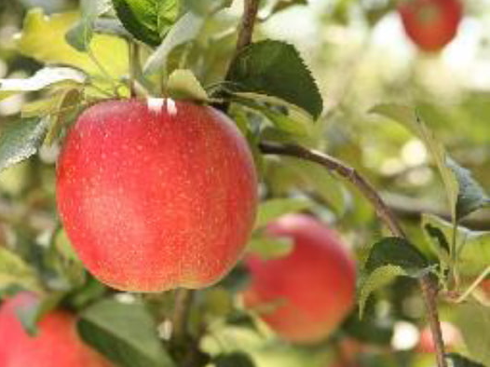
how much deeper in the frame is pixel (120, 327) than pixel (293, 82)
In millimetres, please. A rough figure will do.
147 mm
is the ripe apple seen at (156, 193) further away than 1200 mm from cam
no
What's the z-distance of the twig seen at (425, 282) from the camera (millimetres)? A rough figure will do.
634 mm
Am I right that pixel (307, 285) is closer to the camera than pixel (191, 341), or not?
no
